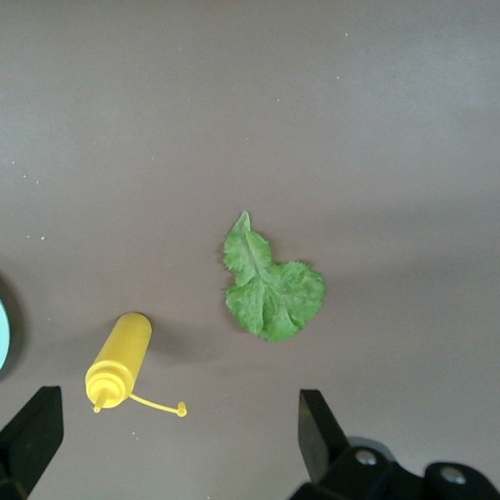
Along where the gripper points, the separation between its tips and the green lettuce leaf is 0.341 m.
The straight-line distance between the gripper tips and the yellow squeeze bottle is 0.240 m.
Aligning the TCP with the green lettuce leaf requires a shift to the right.
